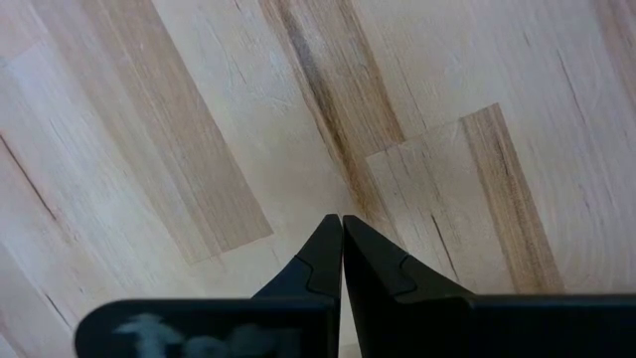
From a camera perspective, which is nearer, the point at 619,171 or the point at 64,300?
the point at 619,171

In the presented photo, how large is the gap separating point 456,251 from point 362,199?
38 mm

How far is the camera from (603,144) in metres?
0.10

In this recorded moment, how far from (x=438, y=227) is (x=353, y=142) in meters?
0.04

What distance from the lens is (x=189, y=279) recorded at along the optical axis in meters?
0.14

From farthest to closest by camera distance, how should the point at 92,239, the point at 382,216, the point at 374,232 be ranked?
the point at 92,239 → the point at 382,216 → the point at 374,232

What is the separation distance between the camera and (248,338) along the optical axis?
3.5 cm

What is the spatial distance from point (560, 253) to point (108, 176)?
171mm

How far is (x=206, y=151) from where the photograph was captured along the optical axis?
0.12m

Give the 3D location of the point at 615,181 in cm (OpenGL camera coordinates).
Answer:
(9.0, -0.1, -9.7)

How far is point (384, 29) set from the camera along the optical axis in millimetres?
98

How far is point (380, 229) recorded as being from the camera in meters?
0.12

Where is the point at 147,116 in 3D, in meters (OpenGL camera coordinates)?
(-0.065, 0.024, -0.122)

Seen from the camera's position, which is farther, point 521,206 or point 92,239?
point 92,239

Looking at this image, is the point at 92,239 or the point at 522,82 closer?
the point at 522,82

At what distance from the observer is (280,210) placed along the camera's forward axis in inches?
4.82

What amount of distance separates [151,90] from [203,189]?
0.134 feet

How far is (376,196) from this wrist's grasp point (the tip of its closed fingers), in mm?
17

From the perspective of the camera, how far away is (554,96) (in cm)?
9.4

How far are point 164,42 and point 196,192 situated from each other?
55 millimetres

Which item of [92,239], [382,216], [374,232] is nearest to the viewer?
[374,232]

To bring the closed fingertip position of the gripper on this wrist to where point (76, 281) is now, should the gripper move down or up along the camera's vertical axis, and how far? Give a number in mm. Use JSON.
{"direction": "down", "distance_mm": 30}

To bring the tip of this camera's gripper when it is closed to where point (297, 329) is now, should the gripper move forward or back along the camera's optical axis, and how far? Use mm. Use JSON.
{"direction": "back", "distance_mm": 75}

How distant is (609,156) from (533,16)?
48mm

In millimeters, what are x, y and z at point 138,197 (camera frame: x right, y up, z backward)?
(-74, -7, -133)

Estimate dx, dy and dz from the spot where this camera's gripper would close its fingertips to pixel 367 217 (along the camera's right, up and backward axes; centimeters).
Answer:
(0.7, 0.5, -0.7)

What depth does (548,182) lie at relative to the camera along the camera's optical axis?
0.10 m
